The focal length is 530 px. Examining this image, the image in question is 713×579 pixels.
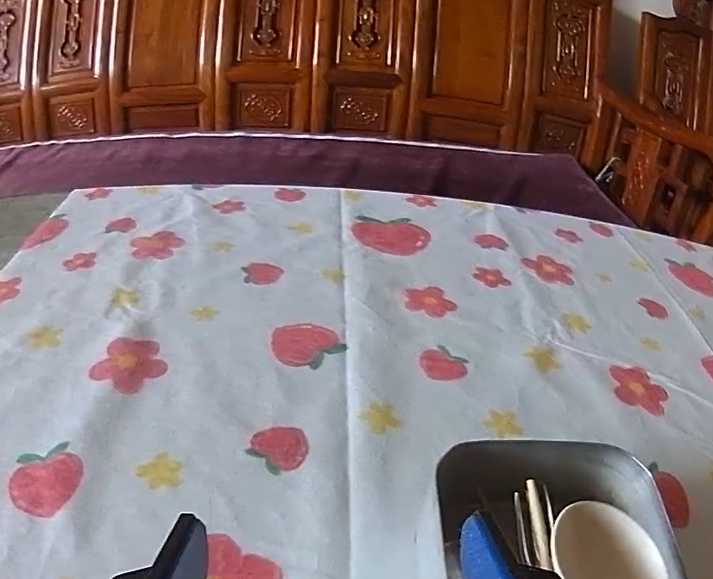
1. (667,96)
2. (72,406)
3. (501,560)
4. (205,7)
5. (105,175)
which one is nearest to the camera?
(501,560)

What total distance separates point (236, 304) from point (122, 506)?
0.643ft

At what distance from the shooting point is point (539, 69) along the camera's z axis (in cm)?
115.7

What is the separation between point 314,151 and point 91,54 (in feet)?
2.092

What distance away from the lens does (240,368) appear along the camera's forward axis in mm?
352

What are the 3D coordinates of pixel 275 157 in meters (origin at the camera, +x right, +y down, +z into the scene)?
(-0.154, -0.262, 1.013)

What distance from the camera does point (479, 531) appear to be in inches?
4.13

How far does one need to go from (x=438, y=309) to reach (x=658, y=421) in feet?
0.651

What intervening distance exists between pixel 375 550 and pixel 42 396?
242 millimetres

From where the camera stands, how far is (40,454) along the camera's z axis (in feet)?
0.886

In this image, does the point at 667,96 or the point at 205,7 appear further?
the point at 667,96

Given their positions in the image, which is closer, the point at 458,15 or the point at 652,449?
the point at 652,449

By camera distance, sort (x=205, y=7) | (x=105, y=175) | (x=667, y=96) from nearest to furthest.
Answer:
(x=105, y=175), (x=205, y=7), (x=667, y=96)

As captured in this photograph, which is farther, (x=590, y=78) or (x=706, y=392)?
(x=590, y=78)

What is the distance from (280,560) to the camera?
236mm

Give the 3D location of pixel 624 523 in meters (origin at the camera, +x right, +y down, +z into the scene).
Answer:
(0.107, 0.087, 0.174)

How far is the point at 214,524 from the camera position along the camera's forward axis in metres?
0.250

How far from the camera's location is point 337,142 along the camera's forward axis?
111.9 centimetres

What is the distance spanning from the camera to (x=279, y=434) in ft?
1.006

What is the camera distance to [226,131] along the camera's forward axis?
115.0 centimetres

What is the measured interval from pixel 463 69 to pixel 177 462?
113.5 centimetres

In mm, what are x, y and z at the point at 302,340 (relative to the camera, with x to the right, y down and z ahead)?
(-39, 37, 382)

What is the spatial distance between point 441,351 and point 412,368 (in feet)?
0.107
